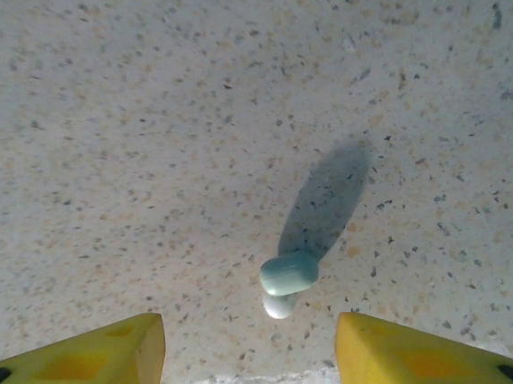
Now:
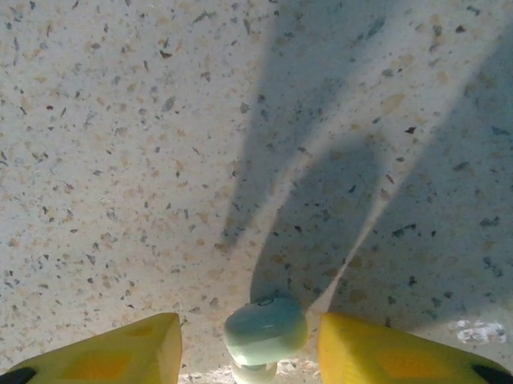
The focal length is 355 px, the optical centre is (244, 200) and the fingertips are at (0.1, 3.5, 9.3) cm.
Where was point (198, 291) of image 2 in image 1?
[240, 250]
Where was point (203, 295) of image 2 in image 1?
[244, 253]
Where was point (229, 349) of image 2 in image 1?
[265, 284]
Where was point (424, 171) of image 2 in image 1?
[396, 164]
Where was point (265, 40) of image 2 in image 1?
[295, 79]
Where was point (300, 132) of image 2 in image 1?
[315, 138]
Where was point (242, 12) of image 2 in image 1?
[280, 62]
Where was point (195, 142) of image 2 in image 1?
[244, 145]
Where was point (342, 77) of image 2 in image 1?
[343, 103]
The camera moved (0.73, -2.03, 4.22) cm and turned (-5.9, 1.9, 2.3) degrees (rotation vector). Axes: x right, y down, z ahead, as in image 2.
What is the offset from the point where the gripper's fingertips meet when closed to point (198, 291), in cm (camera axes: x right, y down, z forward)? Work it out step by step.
Match in image 1: (240, 250)
Lens distortion: small
With the camera's turn undone = (240, 250) rotated by (5.9, -1.9, -2.3) degrees = (230, 214)
Shift in y = 214 - 291 = -77 px
Pixels from centre = 214 - 200 = 14 px
Depth = (focal length × move down - pixels from centre × move ahead) / shift = (355 × (-2.03) - 14 × 4.22) / (-77) = (-720.65 - 59.08) / (-77) = -779.73 / (-77) = 10.1 cm
Right of the camera = (x - centre x) × depth / focal length = (198 - 244) × 10.1 / 355 = -1.3 cm
Down from the camera = (y - centre y) × depth / focal length = (291 - 200) × 10.1 / 355 = 2.6 cm
Offset = (right, down, depth) - fingertips = (-1.3, 2.6, 10.1) - (0.1, 3.5, 9.3) = (-1.4, -0.9, 0.8) cm
Between the fingers? maybe
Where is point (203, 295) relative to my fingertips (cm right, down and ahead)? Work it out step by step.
Match in image 1: (244, 253)
Lens distortion: small
With the camera's turn undone = (244, 253) rotated by (5.9, -1.9, -2.3) degrees = (234, 216)
Shift in y = 216 - 295 = -79 px
Pixels from centre = 216 - 200 = 16 px
Depth = (focal length × move down - pixels from centre × move ahead) / shift = (355 × (-2.03) - 16 × 4.22) / (-79) = (-720.65 - 67.52) / (-79) = -788.17 / (-79) = 10.0 cm
Right of the camera = (x - centre x) × depth / focal length = (203 - 244) × 10.0 / 355 = -1.2 cm
Down from the camera = (y - centre y) × depth / focal length = (295 - 200) × 10.0 / 355 = 2.7 cm
Offset = (right, down, depth) - fingertips = (-1.2, 2.7, 10.0) - (0.1, 3.5, 9.3) = (-1.3, -0.8, 0.7) cm
Between the fingers? maybe
